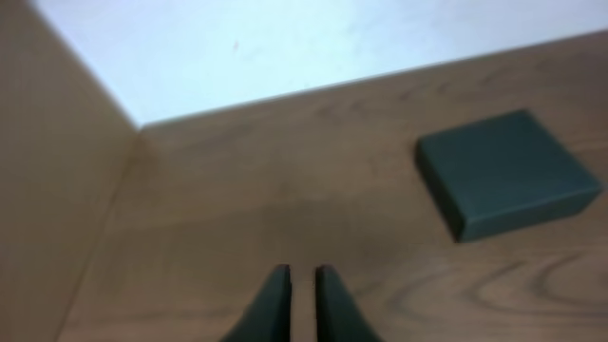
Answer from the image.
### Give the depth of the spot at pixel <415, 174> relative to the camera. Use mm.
608 mm

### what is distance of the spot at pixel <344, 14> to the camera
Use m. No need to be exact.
0.69 m

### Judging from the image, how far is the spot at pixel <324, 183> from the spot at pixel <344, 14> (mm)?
384 mm

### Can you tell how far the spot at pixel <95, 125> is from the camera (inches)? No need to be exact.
28 in

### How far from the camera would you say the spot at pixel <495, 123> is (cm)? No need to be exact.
54 cm

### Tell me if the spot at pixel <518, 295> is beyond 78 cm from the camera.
no

